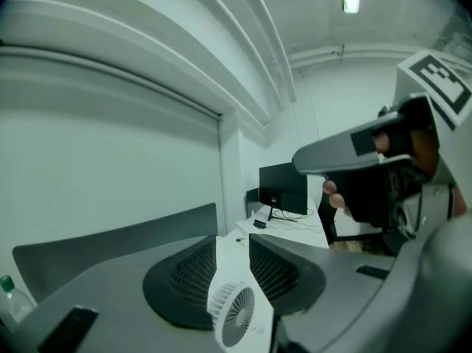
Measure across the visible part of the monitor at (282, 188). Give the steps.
Physical span ≈ 35.4 cm
Edges: (279, 164), (285, 210)
Span in the image = √((285 - 279)² + (210 - 164)²) = 46 px
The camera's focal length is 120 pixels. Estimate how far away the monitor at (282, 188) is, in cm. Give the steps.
Distance = focal length × physical span / span in the image = 120 × 35.4 / 46 = 92.3 cm
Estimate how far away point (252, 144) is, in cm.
141.7
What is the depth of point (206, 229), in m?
0.58
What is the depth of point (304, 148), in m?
0.11
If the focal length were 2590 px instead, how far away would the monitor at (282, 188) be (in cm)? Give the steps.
Distance = focal length × physical span / span in the image = 2590 × 35.4 / 46 = 1993.2 cm
